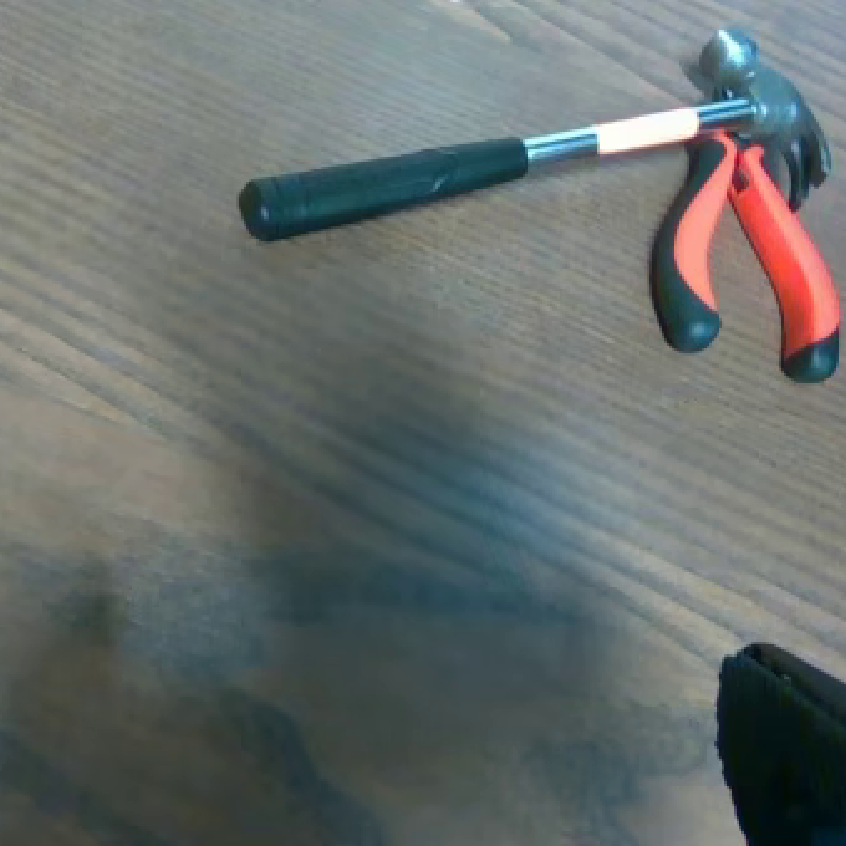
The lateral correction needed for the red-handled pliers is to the right.
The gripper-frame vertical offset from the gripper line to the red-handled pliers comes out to 29 millimeters up.
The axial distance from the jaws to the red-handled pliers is 181 millimeters.
